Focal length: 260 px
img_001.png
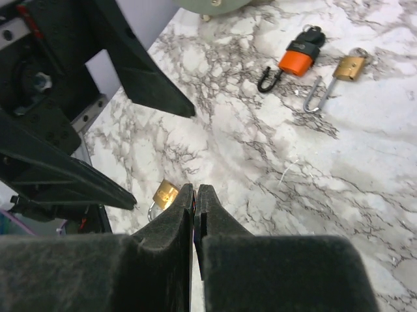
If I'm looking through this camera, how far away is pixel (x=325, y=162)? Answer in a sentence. It's 0.298 m away.
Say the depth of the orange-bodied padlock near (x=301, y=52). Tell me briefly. About 0.346 m.
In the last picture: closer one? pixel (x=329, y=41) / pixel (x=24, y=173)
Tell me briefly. Should be pixel (x=24, y=173).
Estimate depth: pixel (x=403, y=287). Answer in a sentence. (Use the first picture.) That's 0.220 m.
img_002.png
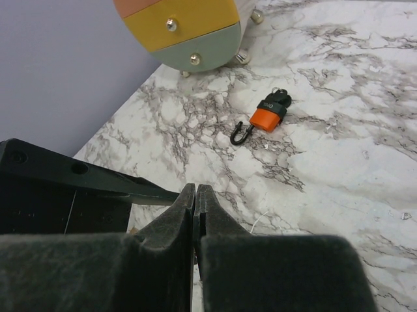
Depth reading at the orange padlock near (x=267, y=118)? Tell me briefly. Around 0.376 m.
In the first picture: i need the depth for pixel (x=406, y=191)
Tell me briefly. Around 0.242 m.
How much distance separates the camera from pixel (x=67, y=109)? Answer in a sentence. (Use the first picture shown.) It's 0.208 m away.
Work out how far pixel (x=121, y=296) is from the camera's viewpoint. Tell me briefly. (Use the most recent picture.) Roughly 0.030 m.
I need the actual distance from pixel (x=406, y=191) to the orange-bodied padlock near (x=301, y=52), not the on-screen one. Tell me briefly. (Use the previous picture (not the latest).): 0.212 m or so.
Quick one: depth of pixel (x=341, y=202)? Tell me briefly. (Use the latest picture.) 0.284 m or so.
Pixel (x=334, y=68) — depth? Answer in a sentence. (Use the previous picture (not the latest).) Its depth is about 0.333 m.
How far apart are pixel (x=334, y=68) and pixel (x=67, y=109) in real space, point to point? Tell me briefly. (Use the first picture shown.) Around 0.316 m.
